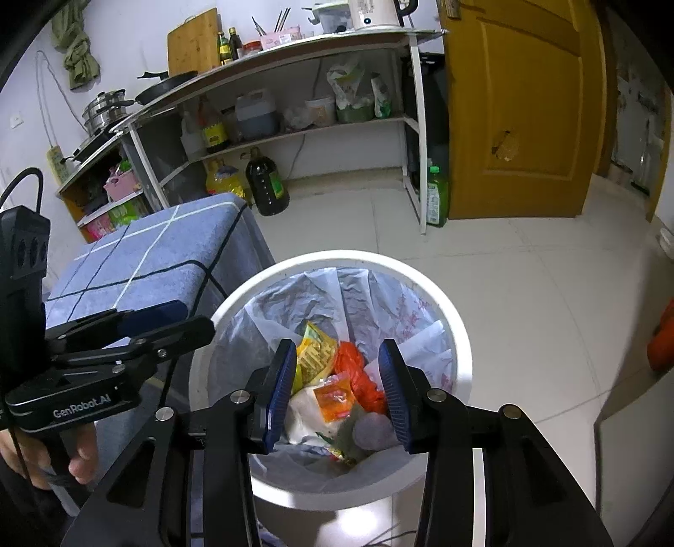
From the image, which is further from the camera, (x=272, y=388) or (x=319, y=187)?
(x=319, y=187)

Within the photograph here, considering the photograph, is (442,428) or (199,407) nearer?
(442,428)

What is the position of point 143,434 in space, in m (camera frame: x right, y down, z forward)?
(-0.059, 0.046, 0.052)

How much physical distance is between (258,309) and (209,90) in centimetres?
116.2

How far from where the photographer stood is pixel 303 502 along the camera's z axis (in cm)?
12.0

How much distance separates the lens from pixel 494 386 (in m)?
0.495

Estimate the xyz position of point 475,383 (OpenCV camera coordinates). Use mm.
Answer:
(330, 238, 513)

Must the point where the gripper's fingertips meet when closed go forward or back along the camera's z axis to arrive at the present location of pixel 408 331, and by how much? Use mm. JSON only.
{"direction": "forward", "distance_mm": 114}

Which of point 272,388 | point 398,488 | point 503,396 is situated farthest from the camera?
point 503,396

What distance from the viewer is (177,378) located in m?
0.201

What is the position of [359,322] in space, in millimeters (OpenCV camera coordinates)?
(29, 49, 315)

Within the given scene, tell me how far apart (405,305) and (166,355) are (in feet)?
0.680

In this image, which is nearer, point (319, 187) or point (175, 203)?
point (175, 203)

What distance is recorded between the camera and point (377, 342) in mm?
315

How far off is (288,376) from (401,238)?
890mm

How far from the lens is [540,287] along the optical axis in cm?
65.2

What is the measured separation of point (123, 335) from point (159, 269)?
18.7 centimetres

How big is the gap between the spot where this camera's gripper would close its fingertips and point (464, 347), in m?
0.107

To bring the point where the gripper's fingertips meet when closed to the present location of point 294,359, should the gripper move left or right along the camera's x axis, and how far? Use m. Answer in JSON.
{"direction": "left", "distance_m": 0.020}

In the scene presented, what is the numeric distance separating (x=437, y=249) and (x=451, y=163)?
1.065ft

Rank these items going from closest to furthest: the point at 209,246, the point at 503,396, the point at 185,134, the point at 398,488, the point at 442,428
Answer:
the point at 442,428
the point at 398,488
the point at 209,246
the point at 503,396
the point at 185,134

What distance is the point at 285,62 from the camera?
2.166 ft

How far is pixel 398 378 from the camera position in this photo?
88mm

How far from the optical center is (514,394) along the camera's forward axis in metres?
0.464

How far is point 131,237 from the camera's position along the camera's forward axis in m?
0.406

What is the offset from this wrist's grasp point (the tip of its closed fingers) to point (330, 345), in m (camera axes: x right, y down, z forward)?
(-0.007, 0.044, 0.199)

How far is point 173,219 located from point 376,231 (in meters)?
0.738
